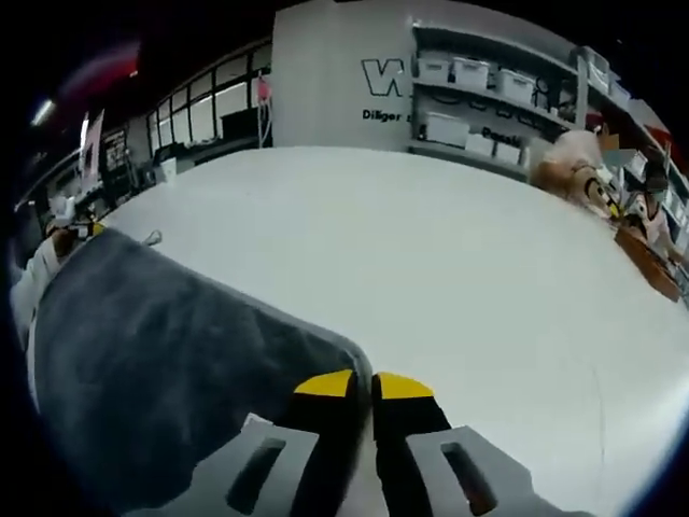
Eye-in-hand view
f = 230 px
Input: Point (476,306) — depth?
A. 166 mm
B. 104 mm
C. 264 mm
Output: A
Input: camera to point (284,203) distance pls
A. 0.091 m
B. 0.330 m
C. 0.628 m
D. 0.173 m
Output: B
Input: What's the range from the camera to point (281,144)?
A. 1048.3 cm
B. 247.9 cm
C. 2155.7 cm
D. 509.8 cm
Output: B
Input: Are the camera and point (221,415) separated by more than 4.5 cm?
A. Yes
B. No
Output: A
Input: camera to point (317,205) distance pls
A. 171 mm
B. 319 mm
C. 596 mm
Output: B
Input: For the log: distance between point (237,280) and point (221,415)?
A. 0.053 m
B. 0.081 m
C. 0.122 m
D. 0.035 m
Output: C
